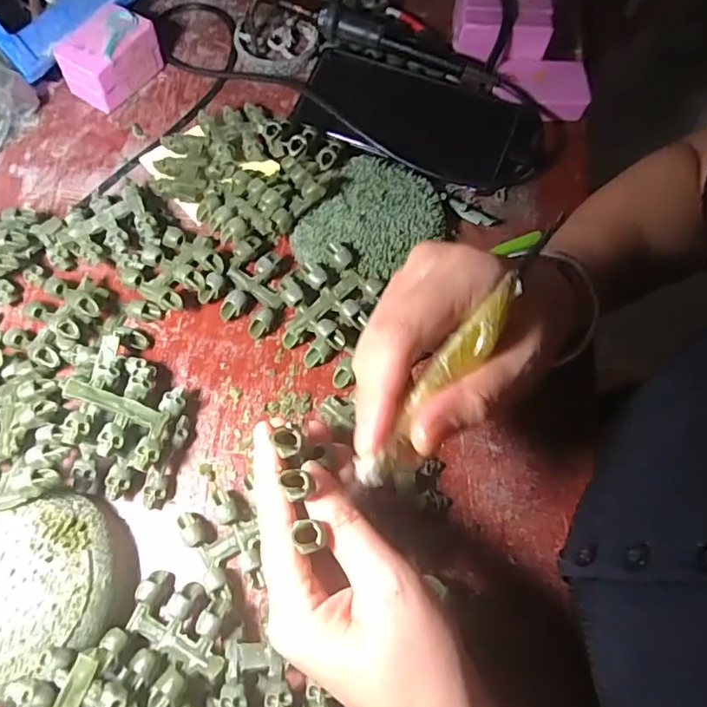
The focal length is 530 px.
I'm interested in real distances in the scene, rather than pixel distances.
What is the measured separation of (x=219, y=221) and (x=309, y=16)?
0.630ft

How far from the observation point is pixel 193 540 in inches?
11.08

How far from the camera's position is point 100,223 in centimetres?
34.7

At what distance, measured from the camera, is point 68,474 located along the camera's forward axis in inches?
10.92

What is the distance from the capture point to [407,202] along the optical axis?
37.5 centimetres

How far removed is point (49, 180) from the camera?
38.7 centimetres

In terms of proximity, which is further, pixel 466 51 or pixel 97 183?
pixel 466 51

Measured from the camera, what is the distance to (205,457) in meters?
0.315

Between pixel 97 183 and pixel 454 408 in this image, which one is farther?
pixel 97 183

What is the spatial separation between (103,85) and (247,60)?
0.386ft

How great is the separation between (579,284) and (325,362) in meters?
0.151

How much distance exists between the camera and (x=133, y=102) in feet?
1.393

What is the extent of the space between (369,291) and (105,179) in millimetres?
223

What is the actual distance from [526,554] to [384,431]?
15.4cm

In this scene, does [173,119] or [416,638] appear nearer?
[416,638]

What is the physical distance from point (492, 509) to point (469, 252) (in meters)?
0.170

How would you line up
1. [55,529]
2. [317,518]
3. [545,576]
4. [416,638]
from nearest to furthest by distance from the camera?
[416,638]
[317,518]
[55,529]
[545,576]

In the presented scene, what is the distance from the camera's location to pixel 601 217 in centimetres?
34.4

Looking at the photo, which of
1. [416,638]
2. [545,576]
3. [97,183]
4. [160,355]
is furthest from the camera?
[97,183]

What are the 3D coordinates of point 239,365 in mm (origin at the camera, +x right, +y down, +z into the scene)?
(-75, 8, 340)

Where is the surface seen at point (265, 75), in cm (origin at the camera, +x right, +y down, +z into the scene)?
(-7.4, -22.8, 44.3)

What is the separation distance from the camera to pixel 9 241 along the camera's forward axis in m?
0.330

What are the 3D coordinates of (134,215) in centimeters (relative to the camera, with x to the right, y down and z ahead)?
(-14.9, -9.2, 35.2)
